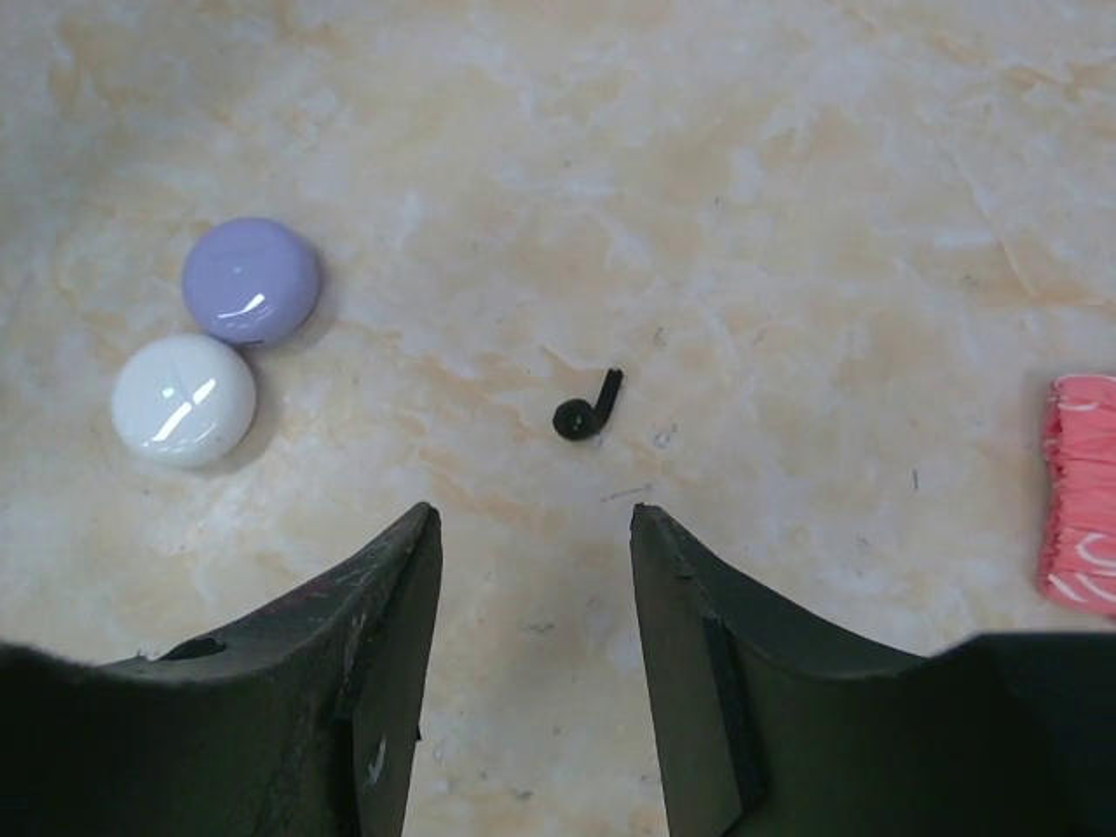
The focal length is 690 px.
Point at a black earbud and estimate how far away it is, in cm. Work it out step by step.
Pixel: (588, 415)
Edge pixels: (559, 433), (619, 390)
Apparent size = sqrt((619 - 559)^2 + (433 - 390)^2) = 74 px
Real size ≈ 2.7 cm
Distance = focal length * real size / apparent size = 690 * 2.7 / 74 = 25.2 cm
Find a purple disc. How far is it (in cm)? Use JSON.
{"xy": [253, 278], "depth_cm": 24.6}
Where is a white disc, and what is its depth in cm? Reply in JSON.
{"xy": [182, 398], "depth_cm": 23.6}
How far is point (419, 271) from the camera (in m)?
0.268
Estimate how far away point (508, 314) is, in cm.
26.3
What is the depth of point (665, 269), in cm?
26.5
